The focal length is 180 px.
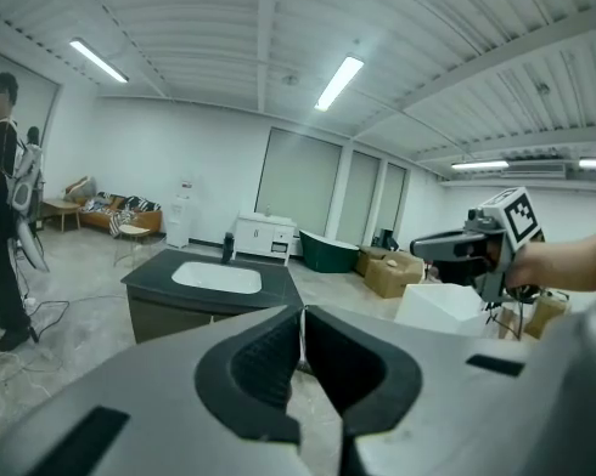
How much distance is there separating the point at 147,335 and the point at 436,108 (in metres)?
3.595

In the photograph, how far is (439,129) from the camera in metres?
2.258

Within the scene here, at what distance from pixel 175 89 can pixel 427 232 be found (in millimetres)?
6667

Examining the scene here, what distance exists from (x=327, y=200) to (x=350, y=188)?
23.09 inches

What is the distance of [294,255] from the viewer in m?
3.784

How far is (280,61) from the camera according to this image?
1631 millimetres

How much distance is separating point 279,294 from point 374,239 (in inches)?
151.73

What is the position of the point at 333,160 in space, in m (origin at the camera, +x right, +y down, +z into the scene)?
(0.752, -1.599, 3.554)

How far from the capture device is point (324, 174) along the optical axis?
3.594 m

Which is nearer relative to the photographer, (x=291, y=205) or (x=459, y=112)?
(x=459, y=112)

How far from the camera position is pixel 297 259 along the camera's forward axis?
12.564 ft

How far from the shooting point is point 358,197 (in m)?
3.858

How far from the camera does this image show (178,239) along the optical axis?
2.899m

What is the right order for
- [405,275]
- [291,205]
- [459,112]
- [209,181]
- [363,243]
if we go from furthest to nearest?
[363,243]
[291,205]
[209,181]
[405,275]
[459,112]

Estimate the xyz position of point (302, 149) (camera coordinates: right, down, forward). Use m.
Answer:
(0.083, -1.745, 3.366)

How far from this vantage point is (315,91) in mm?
2199

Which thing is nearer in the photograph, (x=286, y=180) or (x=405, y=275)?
(x=405, y=275)

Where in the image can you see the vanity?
(158, 287)
